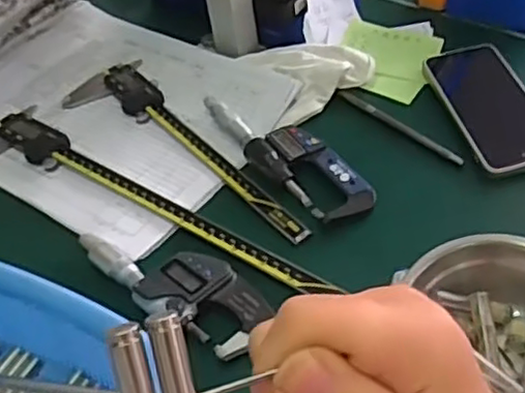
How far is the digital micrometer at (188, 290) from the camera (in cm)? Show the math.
Edge pixels: (79, 235), (248, 337)
Actual size across the view: about 13.9 cm
Size in the image = sqrt((248 - 79)^2 + (337 - 235)^2) = 197 px
Focal length: about 690 px
Depth = focal length * actual size / size in the image = 690 * 13.9 / 197 = 48.7 cm
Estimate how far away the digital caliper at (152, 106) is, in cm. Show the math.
Edge pixels: (108, 67), (299, 245)
Actual size across the view: about 21.7 cm
Size in the image = sqrt((299 - 108)^2 + (245 - 67)^2) = 261 px
Depth = focal length * actual size / size in the image = 690 * 21.7 / 261 = 57.4 cm
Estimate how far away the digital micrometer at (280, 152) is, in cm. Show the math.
Edge pixels: (210, 96), (355, 216)
Actual size across the view: about 15.3 cm
Size in the image = sqrt((355 - 210)^2 + (216 - 96)^2) = 188 px
Depth = focal length * actual size / size in the image = 690 * 15.3 / 188 = 56.2 cm
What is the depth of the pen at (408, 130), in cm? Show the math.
Edge pixels: (340, 91), (462, 166)
Actual size across the view: about 12.4 cm
Size in the image = sqrt((462 - 340)^2 + (166 - 91)^2) = 143 px
Depth = focal length * actual size / size in the image = 690 * 12.4 / 143 = 59.8 cm
